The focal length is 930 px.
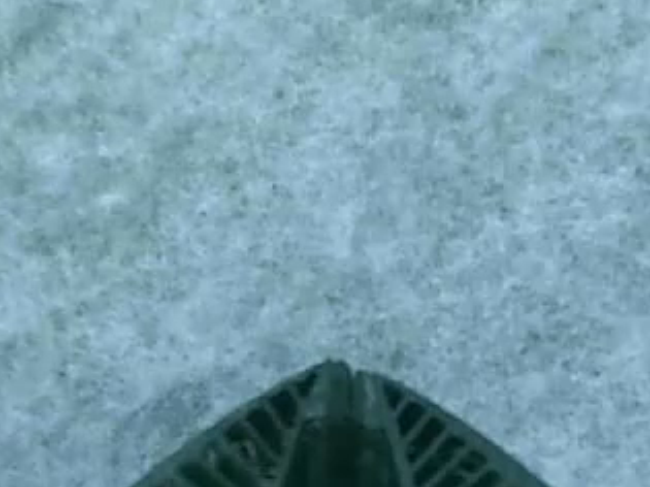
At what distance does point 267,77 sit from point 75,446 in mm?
65

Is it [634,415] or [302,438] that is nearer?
[302,438]

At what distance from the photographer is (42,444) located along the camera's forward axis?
0.150m

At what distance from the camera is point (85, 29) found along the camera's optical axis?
16.1cm

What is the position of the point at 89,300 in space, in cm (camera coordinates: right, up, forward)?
(-3.7, -0.9, 15.3)

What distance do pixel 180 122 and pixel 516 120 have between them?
0.179ft

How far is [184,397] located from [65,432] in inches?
0.77

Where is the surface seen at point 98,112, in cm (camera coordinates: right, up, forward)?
(-3.7, 2.2, 15.8)

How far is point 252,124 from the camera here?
0.498 ft

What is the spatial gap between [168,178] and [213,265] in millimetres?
16

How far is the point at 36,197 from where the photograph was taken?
0.516 ft

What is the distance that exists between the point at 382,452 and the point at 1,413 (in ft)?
0.230

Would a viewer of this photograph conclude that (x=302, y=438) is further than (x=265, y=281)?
No

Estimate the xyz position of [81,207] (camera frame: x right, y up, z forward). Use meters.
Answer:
(-0.039, 0.006, 0.155)

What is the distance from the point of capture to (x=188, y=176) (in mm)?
153

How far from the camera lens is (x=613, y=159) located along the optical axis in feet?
0.456

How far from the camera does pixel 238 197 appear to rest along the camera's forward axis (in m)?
0.150

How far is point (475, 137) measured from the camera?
14.4 centimetres

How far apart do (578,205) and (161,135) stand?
2.68 inches

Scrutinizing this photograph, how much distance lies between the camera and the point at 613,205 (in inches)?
5.43
